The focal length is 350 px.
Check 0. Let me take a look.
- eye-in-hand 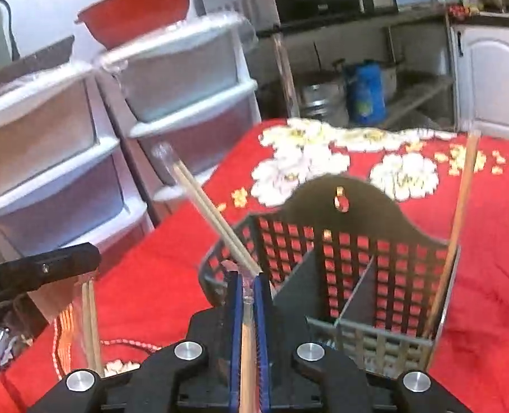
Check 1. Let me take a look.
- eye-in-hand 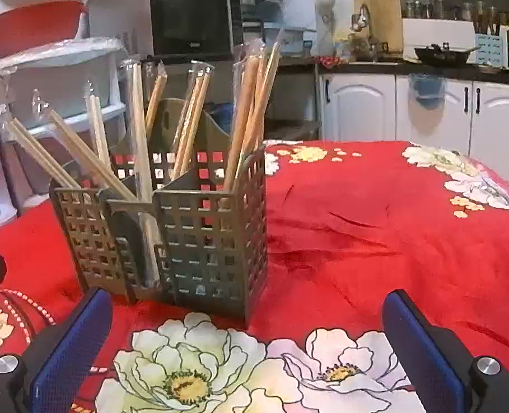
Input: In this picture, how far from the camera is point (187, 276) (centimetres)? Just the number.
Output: 25.4
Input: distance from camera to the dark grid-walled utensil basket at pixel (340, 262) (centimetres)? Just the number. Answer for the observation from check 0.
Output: 26.3
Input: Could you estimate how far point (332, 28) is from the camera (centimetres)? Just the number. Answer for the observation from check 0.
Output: 86.2
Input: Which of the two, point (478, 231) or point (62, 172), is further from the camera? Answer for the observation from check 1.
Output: point (478, 231)
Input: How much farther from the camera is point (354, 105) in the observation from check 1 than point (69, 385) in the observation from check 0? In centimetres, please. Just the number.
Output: 167.2
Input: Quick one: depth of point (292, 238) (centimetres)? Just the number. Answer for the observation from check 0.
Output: 28.1
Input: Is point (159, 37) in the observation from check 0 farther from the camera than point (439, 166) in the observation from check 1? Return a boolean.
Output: True
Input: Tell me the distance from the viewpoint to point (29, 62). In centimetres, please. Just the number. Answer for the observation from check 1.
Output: 56.6
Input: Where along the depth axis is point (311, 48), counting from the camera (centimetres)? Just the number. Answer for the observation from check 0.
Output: 131.6
